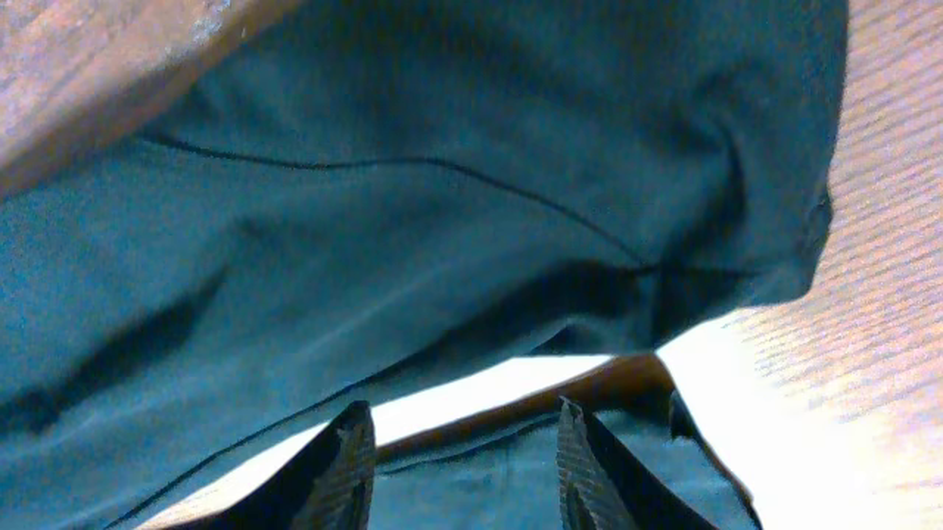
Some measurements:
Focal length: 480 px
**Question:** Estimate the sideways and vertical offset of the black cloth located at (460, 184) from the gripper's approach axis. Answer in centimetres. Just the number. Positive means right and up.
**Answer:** -0.2, 3.5

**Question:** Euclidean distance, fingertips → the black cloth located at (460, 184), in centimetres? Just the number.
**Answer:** 6.9

